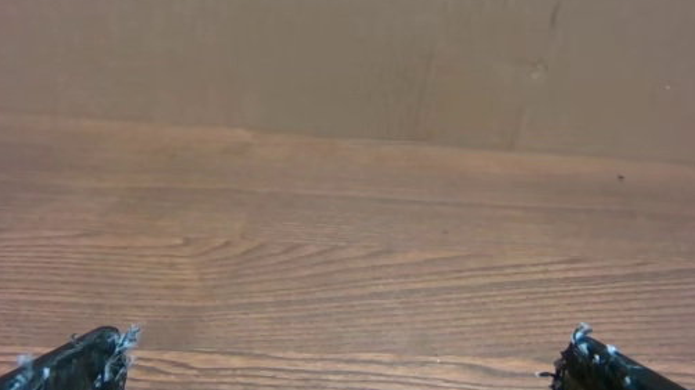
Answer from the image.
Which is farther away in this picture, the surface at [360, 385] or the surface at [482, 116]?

The surface at [482, 116].

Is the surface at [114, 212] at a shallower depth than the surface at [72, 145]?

Yes.

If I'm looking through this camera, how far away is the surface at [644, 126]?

64.6 centimetres.

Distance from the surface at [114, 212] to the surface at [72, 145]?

16.5 centimetres.

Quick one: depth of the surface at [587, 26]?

57.0 centimetres.

